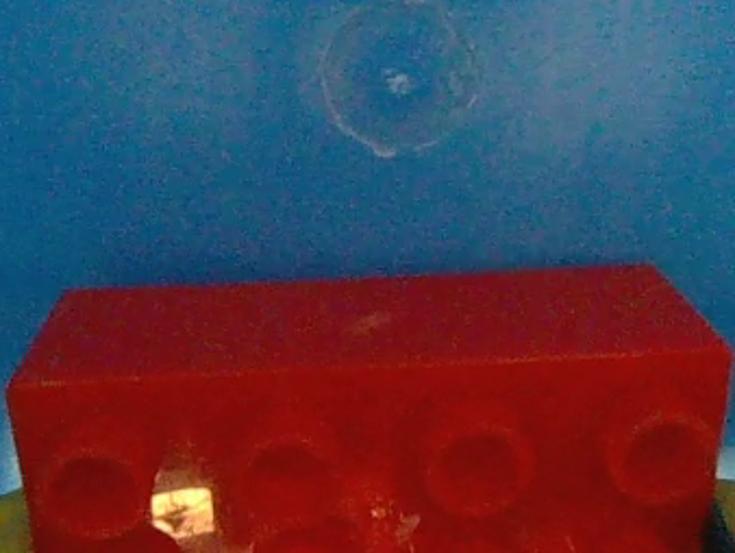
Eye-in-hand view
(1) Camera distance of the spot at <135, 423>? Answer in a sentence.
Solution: The estimated depth of the spot at <135, 423> from the camera is 7.5 centimeters.
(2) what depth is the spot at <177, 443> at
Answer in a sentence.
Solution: The camera is separated from the spot at <177, 443> by 7.6 centimeters.
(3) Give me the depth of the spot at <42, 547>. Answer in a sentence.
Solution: The spot at <42, 547> has a depth from the camera of 7.8 centimeters.
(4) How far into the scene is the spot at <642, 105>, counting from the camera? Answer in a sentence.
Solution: The z-distance from the camera to the spot at <642, 105> is 8.9 centimeters.
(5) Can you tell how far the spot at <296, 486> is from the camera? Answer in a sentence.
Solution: The spot at <296, 486> appears at a camera distance of 7.5 centimeters.
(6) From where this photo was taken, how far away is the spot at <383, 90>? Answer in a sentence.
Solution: The estimated depth of the spot at <383, 90> from the camera is 8.9 centimeters.
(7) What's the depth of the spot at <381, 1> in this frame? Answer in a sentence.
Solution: The spot at <381, 1> appears at a camera distance of 8.5 centimeters.
